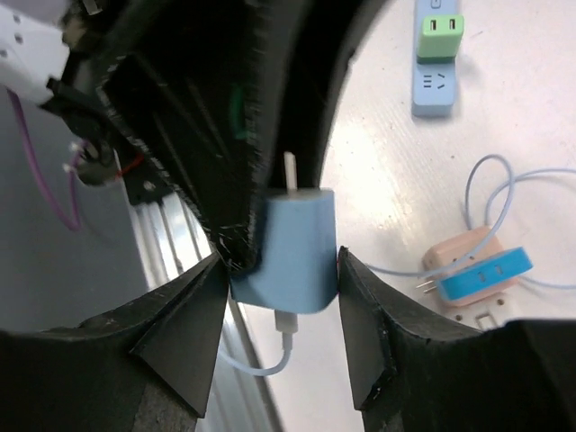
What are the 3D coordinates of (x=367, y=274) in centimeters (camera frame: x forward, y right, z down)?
(11.4, 2.3, 1.9)

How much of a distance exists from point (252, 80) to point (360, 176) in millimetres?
319

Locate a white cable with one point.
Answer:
(287, 341)

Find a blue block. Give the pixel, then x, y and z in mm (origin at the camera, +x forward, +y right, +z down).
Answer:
[472,274], at (252, 127, 44)

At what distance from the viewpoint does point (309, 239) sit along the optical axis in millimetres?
123

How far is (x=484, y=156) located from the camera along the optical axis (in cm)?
38.3

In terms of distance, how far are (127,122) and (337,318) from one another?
308 mm

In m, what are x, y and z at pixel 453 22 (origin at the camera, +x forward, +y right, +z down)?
(0.354, 0.160, -0.193)

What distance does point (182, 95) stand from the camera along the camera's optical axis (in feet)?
0.389

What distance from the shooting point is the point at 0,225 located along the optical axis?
0.498 m

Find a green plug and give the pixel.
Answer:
[441,36]

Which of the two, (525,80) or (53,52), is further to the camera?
(525,80)

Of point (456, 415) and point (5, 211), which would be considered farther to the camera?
point (5, 211)

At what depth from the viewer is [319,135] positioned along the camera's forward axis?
13.4 centimetres

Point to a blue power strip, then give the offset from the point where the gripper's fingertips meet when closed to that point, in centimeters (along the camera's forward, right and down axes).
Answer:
(435, 85), offset (23.7, 16.0, -15.9)

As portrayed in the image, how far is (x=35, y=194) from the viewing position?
49.9cm

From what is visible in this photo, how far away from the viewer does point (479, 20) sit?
1.393 feet

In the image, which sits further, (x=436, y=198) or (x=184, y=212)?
(x=184, y=212)

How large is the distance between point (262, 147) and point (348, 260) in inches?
2.04

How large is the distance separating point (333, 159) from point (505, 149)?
0.187 m

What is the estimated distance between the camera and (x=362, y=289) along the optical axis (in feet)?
0.325
